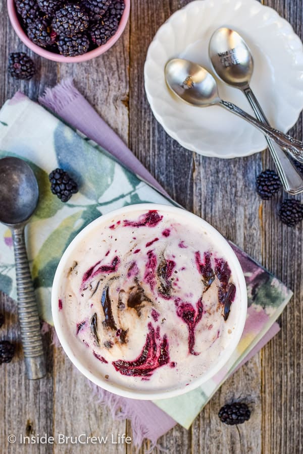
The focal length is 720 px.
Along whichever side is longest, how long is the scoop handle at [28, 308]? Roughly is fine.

It comes to about 130 mm.

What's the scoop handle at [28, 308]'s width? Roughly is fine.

Just about 15 mm.

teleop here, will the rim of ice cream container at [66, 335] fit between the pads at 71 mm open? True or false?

False

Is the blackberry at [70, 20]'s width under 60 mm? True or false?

True

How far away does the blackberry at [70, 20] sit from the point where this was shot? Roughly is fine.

Depth: 572 mm.

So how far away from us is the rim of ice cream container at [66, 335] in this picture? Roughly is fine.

The depth is 561 mm.

